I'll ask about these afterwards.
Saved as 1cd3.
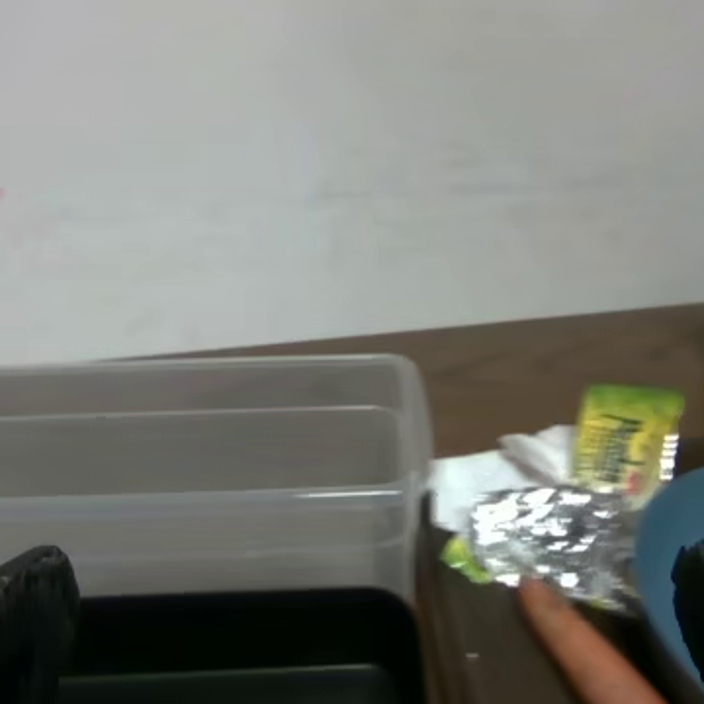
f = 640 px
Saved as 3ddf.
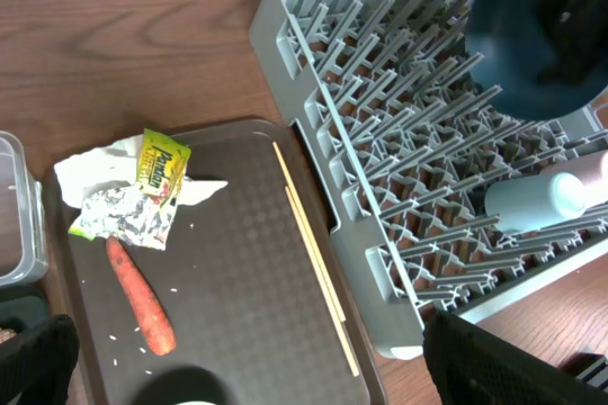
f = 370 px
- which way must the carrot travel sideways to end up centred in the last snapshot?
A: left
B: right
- B
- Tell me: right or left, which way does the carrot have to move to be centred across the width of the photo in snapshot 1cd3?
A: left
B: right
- A
